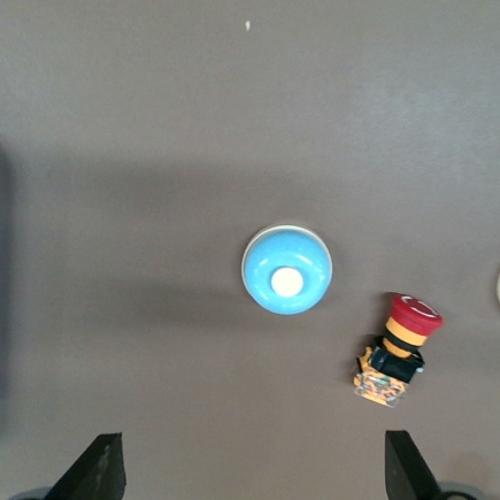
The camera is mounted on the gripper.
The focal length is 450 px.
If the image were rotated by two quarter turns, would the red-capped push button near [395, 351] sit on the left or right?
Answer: left
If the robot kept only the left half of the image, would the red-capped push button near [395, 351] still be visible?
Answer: no
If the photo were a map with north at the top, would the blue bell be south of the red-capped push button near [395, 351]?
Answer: no
